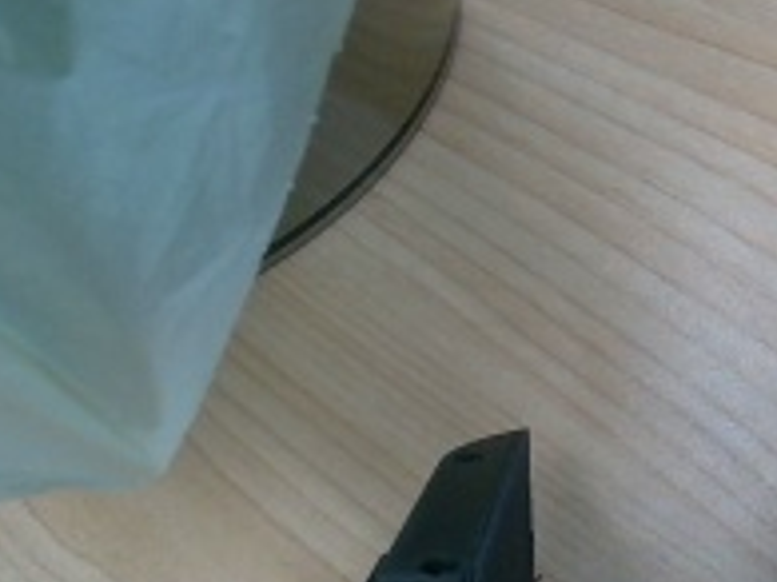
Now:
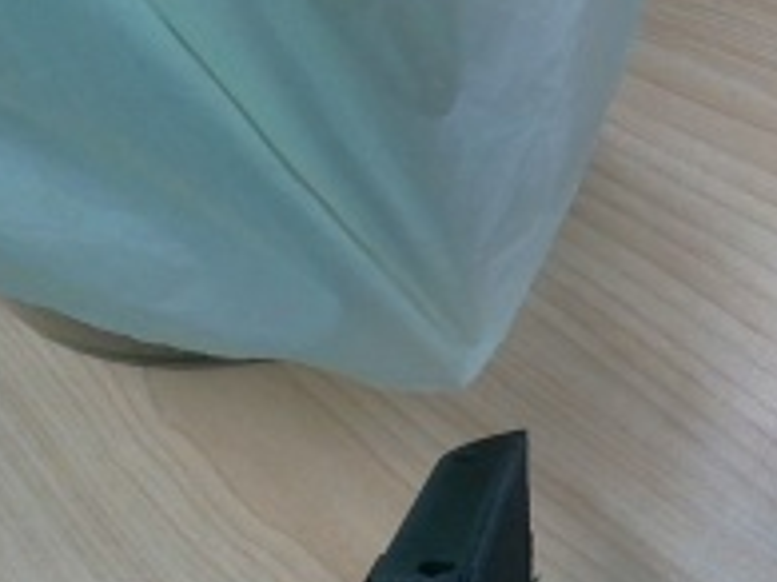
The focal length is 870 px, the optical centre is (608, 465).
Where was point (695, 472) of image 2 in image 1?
[600, 468]
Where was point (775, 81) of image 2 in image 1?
out of view
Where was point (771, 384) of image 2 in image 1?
[694, 353]
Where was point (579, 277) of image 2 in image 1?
[463, 227]
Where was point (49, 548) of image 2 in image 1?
out of view
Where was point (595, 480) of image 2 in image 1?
hidden
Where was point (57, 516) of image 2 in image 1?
out of view
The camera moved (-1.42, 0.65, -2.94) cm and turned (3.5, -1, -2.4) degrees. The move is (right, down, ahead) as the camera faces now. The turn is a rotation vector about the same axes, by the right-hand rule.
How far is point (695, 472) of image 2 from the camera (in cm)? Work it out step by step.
Match in image 1: (600, 468)
Lens distortion: small
With the camera's turn undone = (600, 468) rotated by (-3.5, 1, 2.4) degrees = (614, 521)
Parallax in x = 614 - 695 = -81 px
Pixels from centre = 614 - 608 = 6 px
Depth = (focal length · move right - pixels from centre · move ahead) / parallax = (870 · (-1.42) - 6 · (-2.94)) / (-81) = (-1235.4 - (-17.64)) / (-81) = -1217.76 / (-81) = 15.0 cm
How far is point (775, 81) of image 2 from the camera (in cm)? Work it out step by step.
Match in image 1: out of view, so can't triangulate
Depth ≈ 20.0 cm
